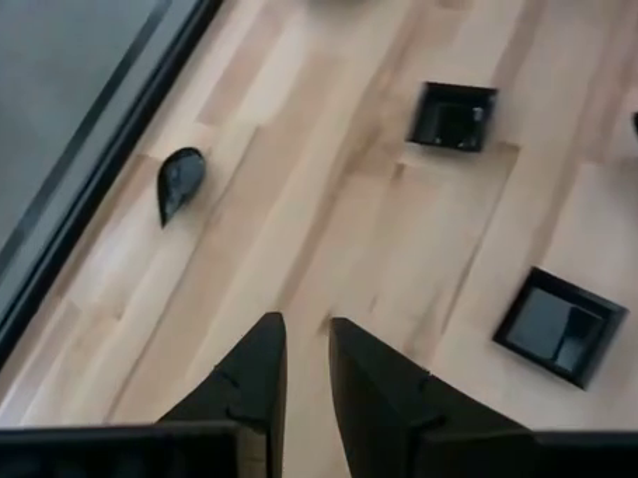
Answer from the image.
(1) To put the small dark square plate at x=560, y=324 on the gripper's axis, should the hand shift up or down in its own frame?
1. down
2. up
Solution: 1
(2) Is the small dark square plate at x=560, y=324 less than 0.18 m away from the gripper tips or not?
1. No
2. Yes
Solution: 1
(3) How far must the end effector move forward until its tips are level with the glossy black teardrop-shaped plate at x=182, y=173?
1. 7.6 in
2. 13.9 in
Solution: 2
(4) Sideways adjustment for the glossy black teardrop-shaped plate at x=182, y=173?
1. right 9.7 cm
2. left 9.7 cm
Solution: 2
